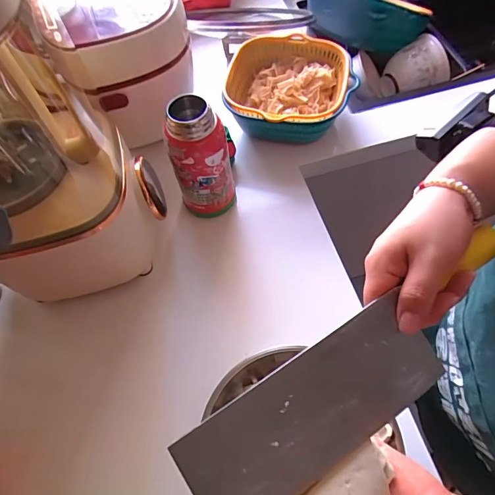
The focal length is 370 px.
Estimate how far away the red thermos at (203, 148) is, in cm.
52.3
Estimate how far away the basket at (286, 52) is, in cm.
65.3
